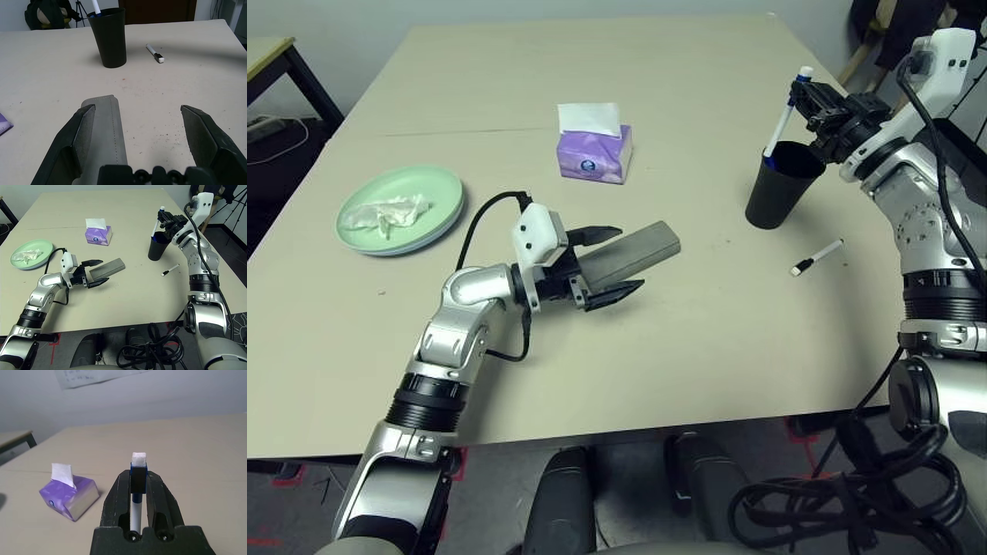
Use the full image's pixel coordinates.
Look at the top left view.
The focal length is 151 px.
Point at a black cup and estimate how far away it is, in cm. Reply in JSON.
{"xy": [108, 38], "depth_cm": 30.6}
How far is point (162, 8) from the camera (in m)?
1.795
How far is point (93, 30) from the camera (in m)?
0.309
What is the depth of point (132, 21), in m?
1.975
